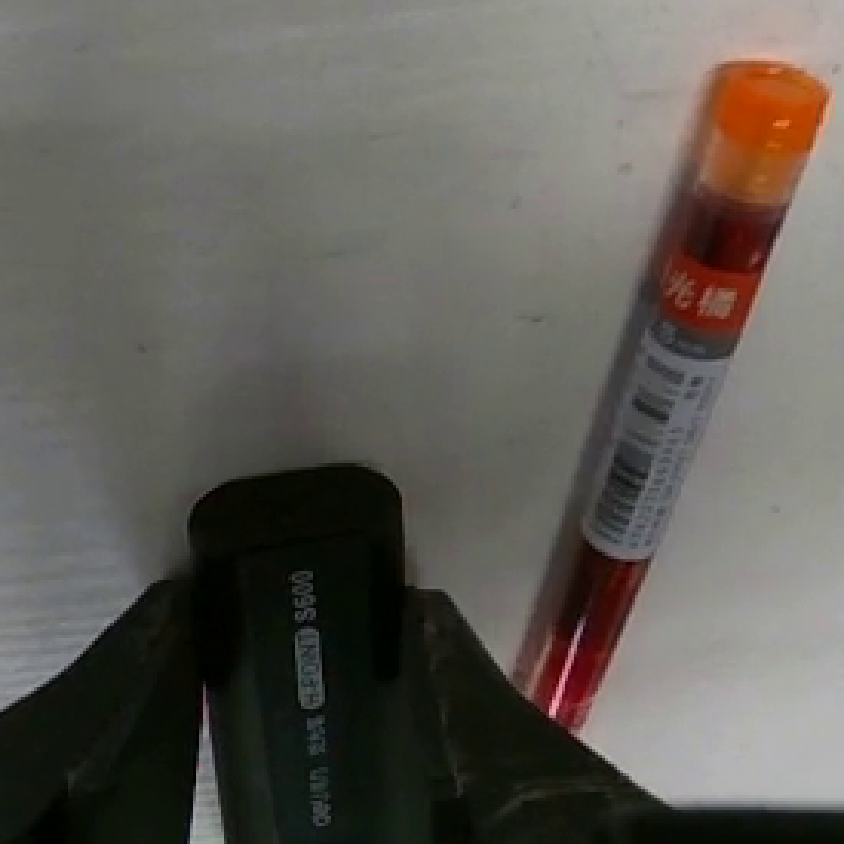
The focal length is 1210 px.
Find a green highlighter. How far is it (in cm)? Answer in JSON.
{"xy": [296, 550], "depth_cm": 13.4}
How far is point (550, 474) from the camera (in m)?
0.145
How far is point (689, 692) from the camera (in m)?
0.184
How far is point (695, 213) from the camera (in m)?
0.118
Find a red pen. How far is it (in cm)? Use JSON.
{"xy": [768, 105], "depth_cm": 10.9}
